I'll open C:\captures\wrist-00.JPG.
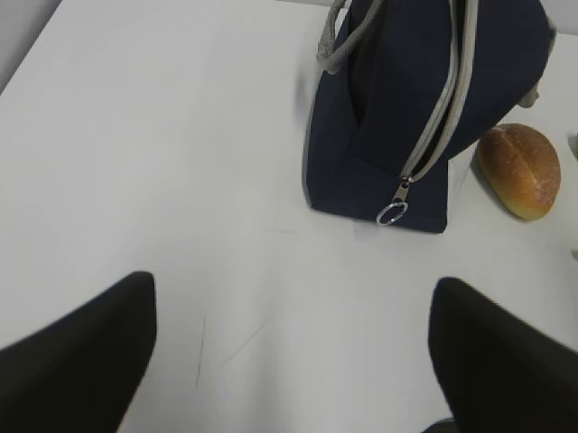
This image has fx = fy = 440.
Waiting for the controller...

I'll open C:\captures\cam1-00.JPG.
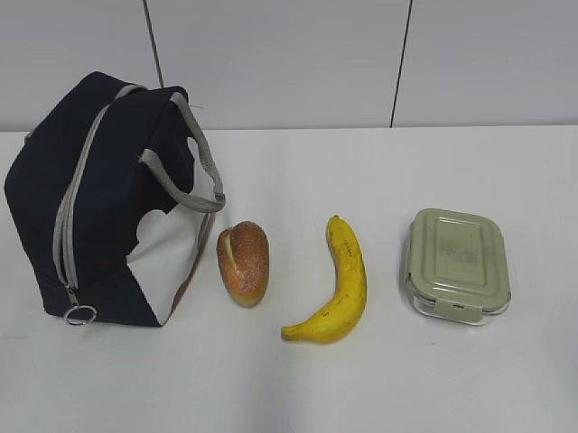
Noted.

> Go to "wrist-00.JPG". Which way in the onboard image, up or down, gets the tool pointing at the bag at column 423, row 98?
up
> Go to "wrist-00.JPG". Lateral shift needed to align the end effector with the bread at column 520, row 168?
right: 0.223 meters
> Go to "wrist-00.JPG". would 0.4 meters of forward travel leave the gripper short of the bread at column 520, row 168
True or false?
false
